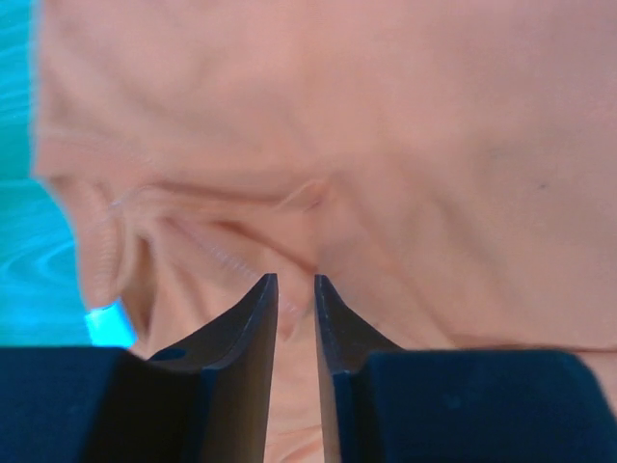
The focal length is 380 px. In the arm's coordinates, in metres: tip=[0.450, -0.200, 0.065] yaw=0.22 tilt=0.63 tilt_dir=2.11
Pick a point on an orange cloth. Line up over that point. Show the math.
Orange cloth: at (415, 151)
Where the gripper would land: (309, 261)
Offset right in the picture ≈ 0.043 m
Offset up in the picture ≈ 0.050 m
Picture right, in the arm's axes = (cos(yaw), sin(yaw)) = (cos(0.22), sin(0.22)) = (0.976, 0.218)
Picture up, in the arm's axes = (-sin(yaw), cos(yaw)) = (-0.218, 0.976)
Move = offset right × picture right + offset up × picture up = 0.043 × (0.976, 0.218) + 0.050 × (-0.218, 0.976) = (0.031, 0.058) m
New position = tip + move = (0.450, -0.200) + (0.031, 0.058) = (0.481, -0.142) m
Length of the move = √(0.031² + 0.058²) = 0.066 m
Lined up to begin with (within 0.02 m)? 0.066 ≥ 0.02, so no
